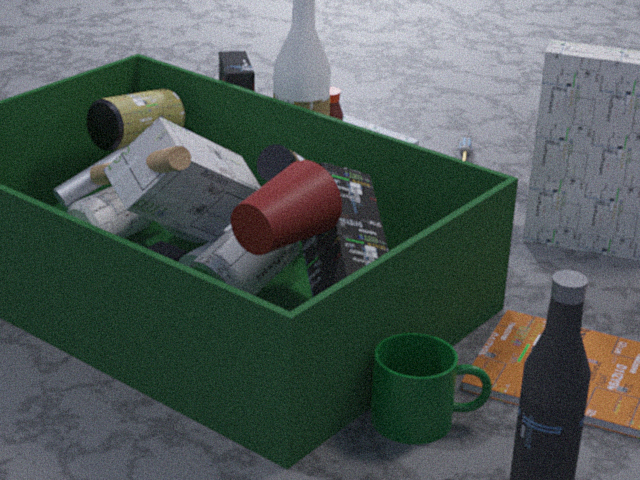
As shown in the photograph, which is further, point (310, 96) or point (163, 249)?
point (310, 96)

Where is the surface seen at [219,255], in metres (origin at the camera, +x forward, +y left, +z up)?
(1.394, 0.110, -0.017)

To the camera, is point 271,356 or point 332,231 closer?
point 271,356

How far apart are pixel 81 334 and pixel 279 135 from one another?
0.406 meters

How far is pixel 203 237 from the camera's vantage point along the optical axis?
149.2cm

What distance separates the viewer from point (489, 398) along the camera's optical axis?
52.89 inches

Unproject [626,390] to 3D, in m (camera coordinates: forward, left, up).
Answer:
(1.345, -0.322, -0.158)

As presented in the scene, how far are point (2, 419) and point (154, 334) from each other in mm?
175

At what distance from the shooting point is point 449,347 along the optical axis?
128.4 cm

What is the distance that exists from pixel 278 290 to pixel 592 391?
0.394 meters

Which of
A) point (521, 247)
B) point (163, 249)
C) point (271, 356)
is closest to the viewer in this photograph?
point (271, 356)

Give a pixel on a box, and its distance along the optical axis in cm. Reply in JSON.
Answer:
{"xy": [185, 190], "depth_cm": 139.5}

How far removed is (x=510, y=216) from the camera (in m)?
1.443

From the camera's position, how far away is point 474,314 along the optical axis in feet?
4.754

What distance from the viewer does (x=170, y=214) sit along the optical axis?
4.649 feet

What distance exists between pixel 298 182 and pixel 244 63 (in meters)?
0.408

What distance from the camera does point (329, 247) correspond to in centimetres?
138.9

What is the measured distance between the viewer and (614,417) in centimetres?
130.1

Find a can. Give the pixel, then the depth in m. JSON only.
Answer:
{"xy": [130, 117], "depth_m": 1.602}
